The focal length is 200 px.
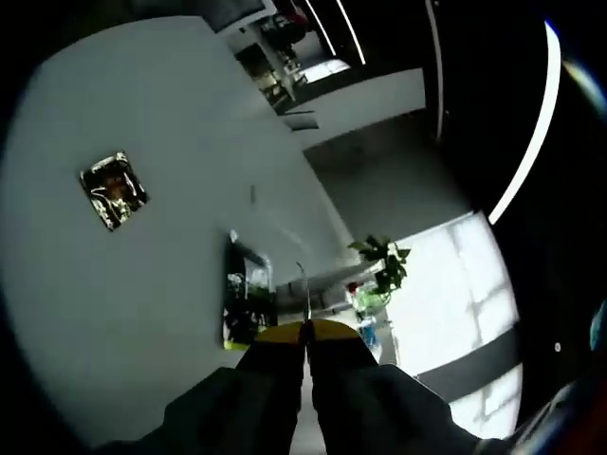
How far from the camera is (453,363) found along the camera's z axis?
4.991 feet

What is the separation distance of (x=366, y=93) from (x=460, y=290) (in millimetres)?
2840

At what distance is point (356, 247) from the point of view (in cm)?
123.0

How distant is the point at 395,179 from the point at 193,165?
3025 mm

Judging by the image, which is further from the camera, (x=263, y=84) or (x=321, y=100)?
(x=263, y=84)

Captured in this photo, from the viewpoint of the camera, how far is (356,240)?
8.814ft

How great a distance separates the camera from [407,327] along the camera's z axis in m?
2.03

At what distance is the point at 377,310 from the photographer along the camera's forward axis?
118.3 cm

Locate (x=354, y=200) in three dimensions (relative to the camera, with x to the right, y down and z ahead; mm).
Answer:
(699, -395, 2913)

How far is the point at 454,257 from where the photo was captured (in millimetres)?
2122

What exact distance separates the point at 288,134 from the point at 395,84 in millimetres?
2281

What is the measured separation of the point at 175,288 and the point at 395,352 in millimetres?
2581

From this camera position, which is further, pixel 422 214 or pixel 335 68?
pixel 335 68

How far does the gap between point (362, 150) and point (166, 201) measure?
11.343ft

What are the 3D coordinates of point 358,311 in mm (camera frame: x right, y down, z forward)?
(272, 450, 986)

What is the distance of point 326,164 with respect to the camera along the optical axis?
3.33m

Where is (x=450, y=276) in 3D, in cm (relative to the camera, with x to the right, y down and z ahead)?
(185.1, 63.3, 205.1)

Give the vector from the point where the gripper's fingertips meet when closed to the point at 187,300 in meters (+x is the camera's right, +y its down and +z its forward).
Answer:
(-0.118, 0.023, 0.044)

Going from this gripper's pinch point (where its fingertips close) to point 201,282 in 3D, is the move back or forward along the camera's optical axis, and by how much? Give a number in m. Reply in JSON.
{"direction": "forward", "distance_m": 0.071}

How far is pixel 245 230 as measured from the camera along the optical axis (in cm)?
31.3

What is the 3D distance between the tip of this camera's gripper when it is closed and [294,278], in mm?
311

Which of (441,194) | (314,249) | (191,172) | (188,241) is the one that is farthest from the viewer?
(441,194)

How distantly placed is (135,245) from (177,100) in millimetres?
240

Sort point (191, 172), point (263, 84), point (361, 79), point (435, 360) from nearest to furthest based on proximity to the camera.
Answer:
point (191, 172) → point (435, 360) → point (361, 79) → point (263, 84)

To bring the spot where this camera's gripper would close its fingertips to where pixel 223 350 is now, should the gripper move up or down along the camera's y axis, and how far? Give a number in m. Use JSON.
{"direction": "down", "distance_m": 0.088}

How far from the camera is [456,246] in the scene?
2.16 metres

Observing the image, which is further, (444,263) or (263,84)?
(263,84)
